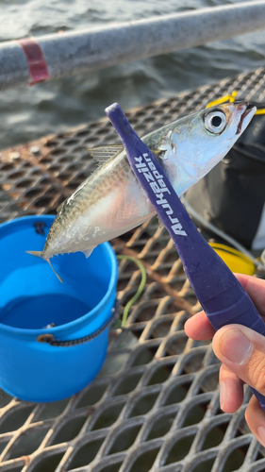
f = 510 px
**Tell me how far into the scene the pink tape on railing sits, measured from the camera. Roughly is fine.**
roughly 673 mm

